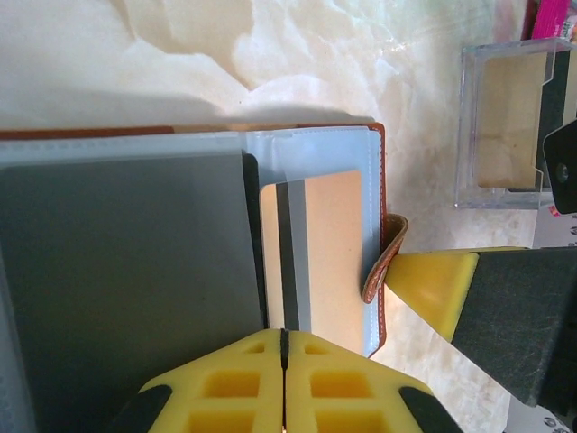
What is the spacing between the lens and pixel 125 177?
7.3 cm

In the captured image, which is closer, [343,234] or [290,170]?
[290,170]

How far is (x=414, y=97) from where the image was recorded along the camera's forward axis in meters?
0.18

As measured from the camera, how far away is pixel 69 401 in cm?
6.8

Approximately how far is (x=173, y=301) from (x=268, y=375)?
0.03 meters

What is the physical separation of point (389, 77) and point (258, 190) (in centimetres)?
9.9

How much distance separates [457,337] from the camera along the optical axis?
5.36 inches

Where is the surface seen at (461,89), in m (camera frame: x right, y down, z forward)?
(0.116, -0.084, 0.229)

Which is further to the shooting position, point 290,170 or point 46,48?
point 290,170

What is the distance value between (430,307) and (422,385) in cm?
8.6

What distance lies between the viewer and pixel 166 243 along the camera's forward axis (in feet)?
0.26

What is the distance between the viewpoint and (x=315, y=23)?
11.9cm

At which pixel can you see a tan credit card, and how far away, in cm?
[333, 257], 13.0 cm

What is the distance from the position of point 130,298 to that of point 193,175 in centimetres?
3.1

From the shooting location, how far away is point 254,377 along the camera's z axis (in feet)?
0.23

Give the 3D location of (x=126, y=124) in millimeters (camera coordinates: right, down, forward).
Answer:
(-34, -21, 78)

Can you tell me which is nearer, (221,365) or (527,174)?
(221,365)

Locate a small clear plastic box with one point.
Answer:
(506, 126)

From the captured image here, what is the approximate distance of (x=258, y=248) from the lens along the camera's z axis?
100 millimetres
